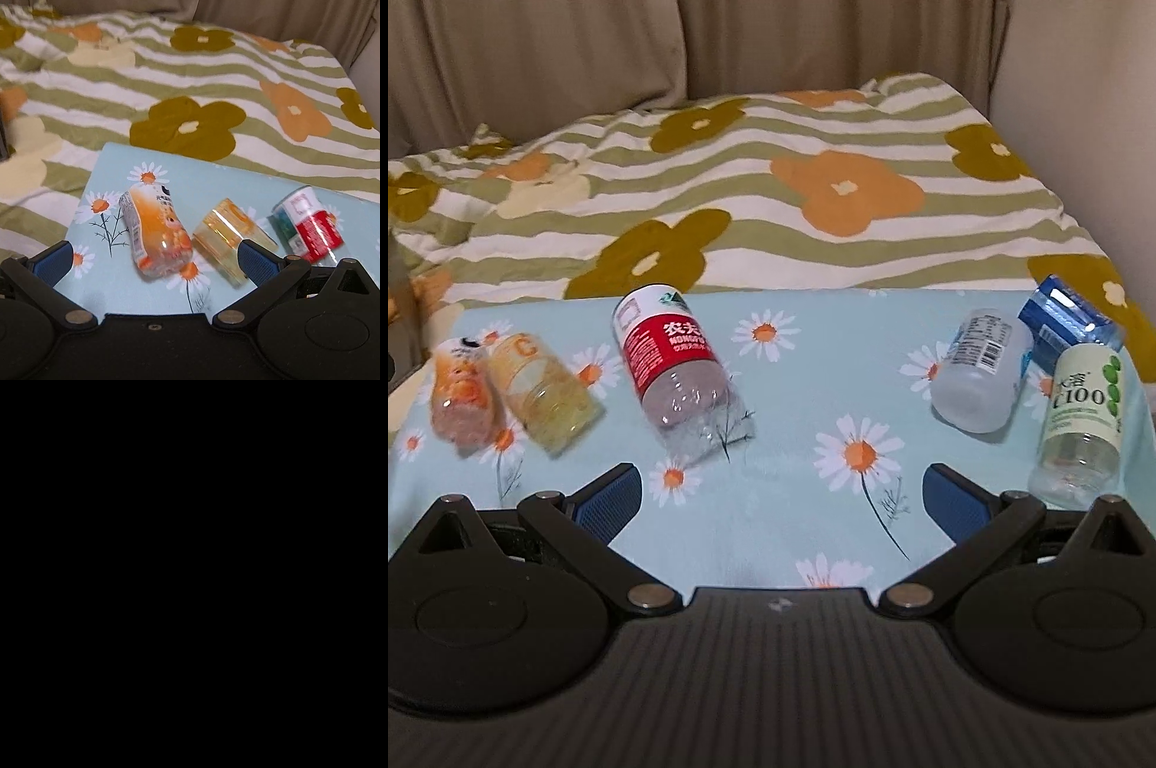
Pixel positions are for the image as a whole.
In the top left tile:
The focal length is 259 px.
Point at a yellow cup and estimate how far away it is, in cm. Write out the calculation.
Pixel: (229, 241)
Edges: (214, 258), (253, 221)
Apparent size = √((253 - 214)² + (258 - 221)²) = 54 px
Physical size ≈ 5.5 cm
Distance from the camera = focal length × physical size / apparent size = 259 × 5.5 / 54 = 26.4 cm
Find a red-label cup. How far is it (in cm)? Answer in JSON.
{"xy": [309, 224], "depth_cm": 25.5}
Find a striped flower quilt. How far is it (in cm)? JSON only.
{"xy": [195, 89], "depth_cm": 73.1}
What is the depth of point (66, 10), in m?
1.133
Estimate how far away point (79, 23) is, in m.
0.930
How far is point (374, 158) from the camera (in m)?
0.614
